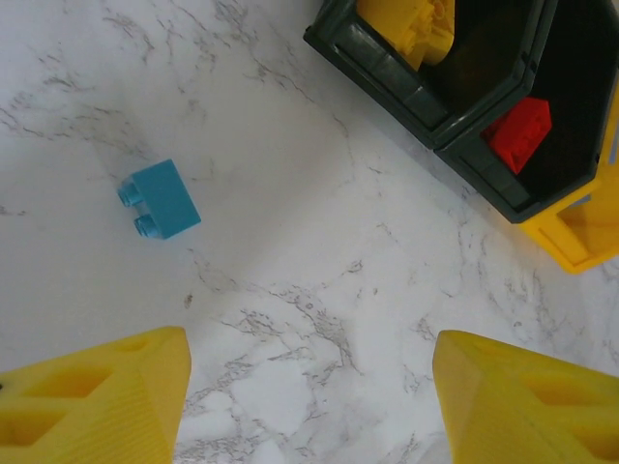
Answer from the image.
Which direction in the picture, left or right, would the blue lego at (156, 188) travel if it were pushed directly away from the gripper?
left

To tow the blue lego at (156, 188) toward the nearer side edge of the picture, do you pull it right?
no

Which side should I shove the yellow rectangular plastic bin at (574, 242) from, right or left, so it slides out of the frame across the closer side edge?
left

Poking the yellow rectangular plastic bin at (574, 242) so it moves toward the image's vertical centre line: left or right side?
right

